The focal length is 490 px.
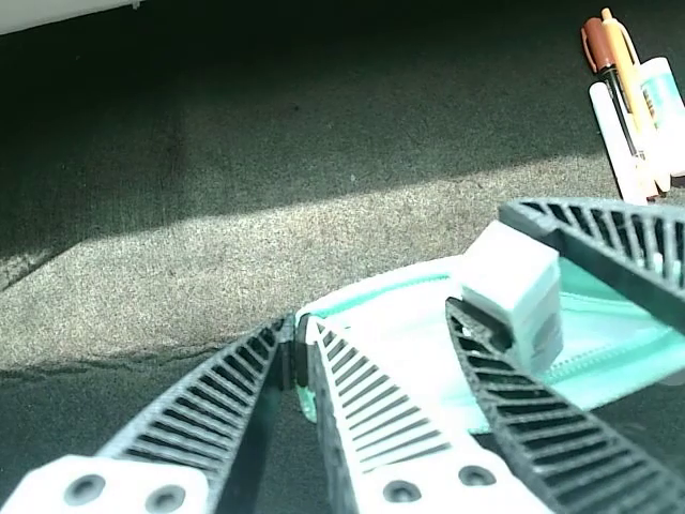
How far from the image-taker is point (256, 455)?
0.107m

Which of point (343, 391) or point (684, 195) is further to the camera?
point (684, 195)

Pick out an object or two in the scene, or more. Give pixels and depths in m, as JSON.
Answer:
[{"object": "pens", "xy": [632, 97], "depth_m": 0.269}]

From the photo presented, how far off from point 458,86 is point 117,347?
0.831ft

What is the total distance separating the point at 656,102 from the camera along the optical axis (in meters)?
0.269

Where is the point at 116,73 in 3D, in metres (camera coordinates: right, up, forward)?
(-0.132, 0.108, 0.300)

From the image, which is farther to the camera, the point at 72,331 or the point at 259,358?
the point at 72,331

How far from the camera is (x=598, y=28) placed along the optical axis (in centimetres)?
27.0

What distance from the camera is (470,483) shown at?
7.8 centimetres

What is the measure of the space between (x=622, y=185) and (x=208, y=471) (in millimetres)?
273

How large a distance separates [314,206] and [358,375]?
187 millimetres

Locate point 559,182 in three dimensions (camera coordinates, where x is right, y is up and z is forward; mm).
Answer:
(129, 38, 276)

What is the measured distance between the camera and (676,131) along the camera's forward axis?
0.884 ft

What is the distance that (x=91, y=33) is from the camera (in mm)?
298

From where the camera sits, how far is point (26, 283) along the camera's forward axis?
0.301 meters

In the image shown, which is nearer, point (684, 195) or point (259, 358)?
point (259, 358)

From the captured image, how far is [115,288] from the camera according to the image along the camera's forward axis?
0.296 meters

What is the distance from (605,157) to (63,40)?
1.077 feet
